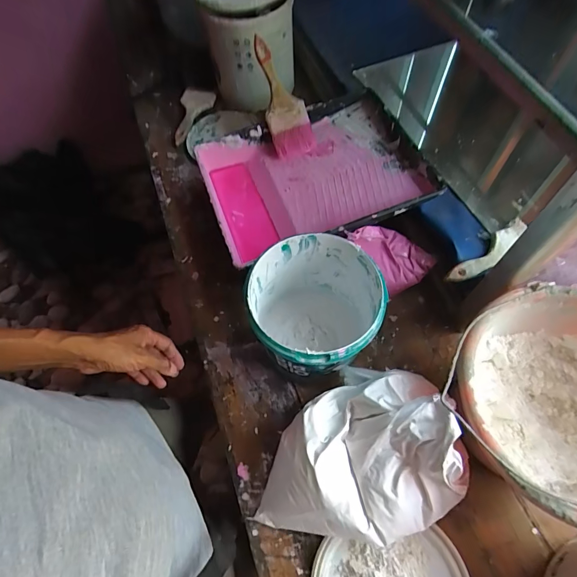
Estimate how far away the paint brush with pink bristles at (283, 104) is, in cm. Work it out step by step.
Opposite edges: (255, 34), (293, 155)
Real size ≈ 22.9 cm
Size in pixels = √((293 − 255)² + (155 − 34)²) = 127 px
Focal length ≈ 380 px
Distance = focal length × real size / size in pixels = 380 × 22.9 / 127 = 68.5 cm
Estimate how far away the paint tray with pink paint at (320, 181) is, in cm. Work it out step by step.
Opposite edges: (216, 217), (413, 150)
Real size ≈ 37.2 cm
Size in pixels = √((413 − 216)² + (217 − 150)²) = 208 px
Distance = focal length × real size / size in pixels = 380 × 37.2 / 208 = 68.0 cm
